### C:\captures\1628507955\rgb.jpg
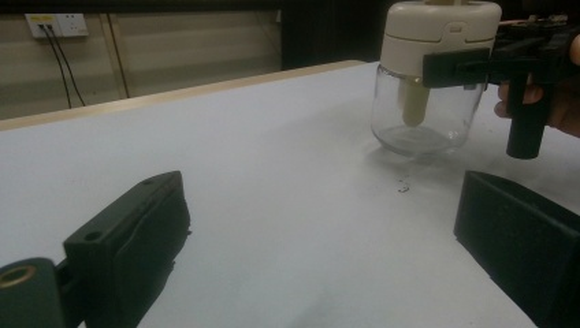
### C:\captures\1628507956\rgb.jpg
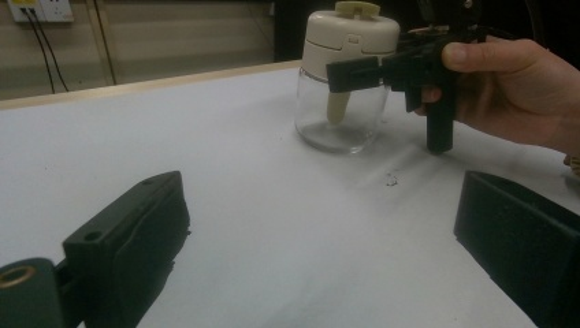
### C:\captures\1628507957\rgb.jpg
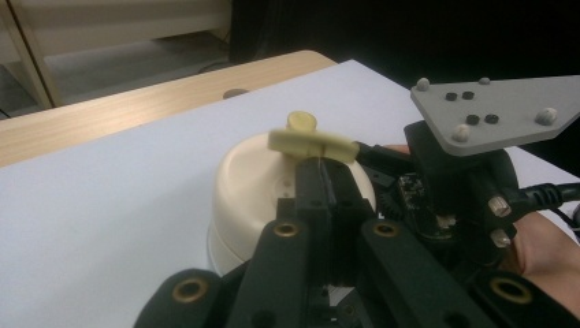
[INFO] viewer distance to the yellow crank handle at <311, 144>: 0.099 m
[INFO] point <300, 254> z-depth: 0.062 m
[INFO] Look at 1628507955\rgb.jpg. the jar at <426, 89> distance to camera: 0.223 m
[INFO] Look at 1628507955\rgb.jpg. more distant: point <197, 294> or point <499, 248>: point <197, 294>
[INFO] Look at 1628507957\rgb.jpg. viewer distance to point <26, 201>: 0.228 m
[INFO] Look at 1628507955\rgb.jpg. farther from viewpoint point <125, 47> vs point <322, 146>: point <125, 47>
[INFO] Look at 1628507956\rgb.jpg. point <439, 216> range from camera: 0.223 m
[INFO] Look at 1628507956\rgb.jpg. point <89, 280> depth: 0.056 m
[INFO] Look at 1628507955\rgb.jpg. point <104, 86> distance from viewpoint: 1.280 m
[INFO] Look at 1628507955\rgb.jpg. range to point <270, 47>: 1.727 m
